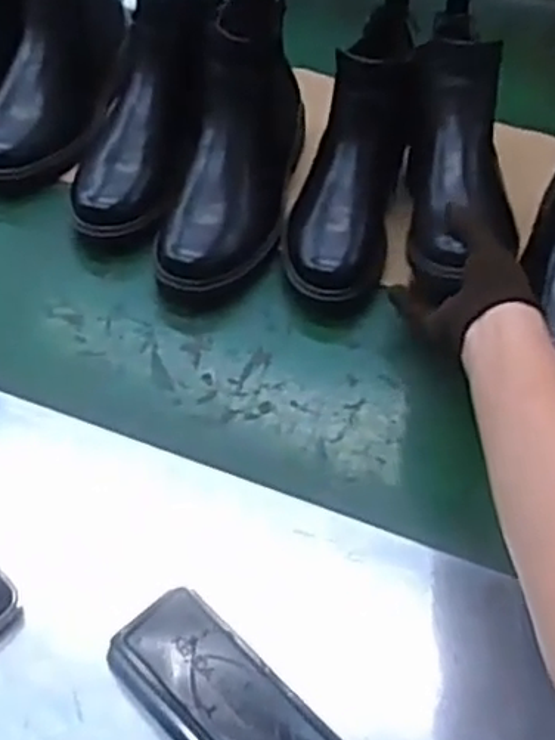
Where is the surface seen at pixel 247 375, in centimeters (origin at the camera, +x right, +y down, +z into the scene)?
(-2.4, 0.4, 70.0)

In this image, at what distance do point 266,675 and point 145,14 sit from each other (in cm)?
53.9

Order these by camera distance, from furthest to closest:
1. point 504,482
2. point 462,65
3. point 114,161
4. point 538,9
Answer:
point 538,9, point 114,161, point 462,65, point 504,482

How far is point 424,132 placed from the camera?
718 millimetres

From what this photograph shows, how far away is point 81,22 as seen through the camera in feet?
2.637

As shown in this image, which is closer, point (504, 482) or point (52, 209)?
point (504, 482)

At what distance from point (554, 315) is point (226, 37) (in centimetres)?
33.5

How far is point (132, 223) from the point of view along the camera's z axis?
2.543 ft

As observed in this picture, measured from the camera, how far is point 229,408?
2.224 ft

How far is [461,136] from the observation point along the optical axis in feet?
2.323

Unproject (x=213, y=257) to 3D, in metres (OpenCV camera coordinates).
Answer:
(-0.053, -0.093, 0.739)

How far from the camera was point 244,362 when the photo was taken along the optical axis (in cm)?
70.8

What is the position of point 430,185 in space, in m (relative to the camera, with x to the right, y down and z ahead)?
(0.122, -0.148, 0.713)

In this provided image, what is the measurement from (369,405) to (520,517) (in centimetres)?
23.9

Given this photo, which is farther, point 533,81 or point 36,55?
point 533,81

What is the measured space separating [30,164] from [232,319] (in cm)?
25.5

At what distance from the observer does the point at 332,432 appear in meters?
0.672

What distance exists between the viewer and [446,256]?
0.664 metres

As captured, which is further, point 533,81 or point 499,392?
point 533,81

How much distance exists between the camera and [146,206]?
777mm

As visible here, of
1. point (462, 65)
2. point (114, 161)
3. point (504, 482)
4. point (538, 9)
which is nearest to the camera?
point (504, 482)

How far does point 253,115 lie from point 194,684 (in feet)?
1.455

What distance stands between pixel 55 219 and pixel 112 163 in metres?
0.081
